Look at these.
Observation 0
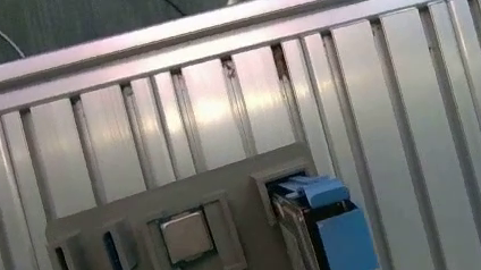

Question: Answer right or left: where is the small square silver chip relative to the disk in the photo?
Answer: left

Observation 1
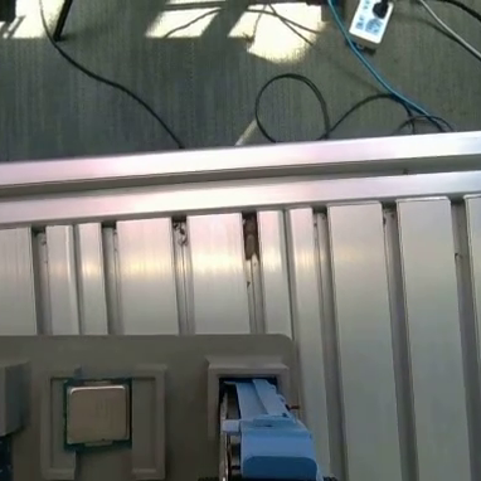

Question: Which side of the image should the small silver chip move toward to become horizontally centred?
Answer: right

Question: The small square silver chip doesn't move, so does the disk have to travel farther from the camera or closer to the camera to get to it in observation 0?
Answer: farther

